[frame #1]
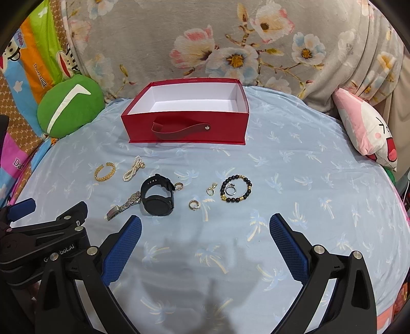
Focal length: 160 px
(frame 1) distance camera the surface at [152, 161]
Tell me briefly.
About 35.9 centimetres.
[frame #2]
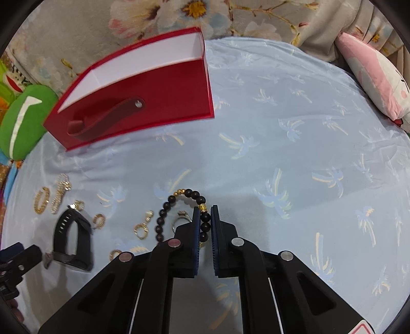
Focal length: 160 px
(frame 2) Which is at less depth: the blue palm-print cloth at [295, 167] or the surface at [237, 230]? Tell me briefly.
The surface at [237, 230] sits closer.
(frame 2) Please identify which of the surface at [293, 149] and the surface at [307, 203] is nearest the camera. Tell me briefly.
The surface at [307, 203] is the nearer one.
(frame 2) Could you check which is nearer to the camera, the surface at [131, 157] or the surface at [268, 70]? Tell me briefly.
That would be the surface at [131, 157].
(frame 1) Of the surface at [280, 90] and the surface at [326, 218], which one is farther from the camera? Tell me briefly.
The surface at [280, 90], it's more distant.
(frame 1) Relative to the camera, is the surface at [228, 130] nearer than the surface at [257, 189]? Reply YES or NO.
NO
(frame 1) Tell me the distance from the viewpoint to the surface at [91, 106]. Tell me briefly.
Maybe 55.4 centimetres.
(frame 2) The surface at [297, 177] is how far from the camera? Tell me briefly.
Roughly 15.4 centimetres from the viewpoint.
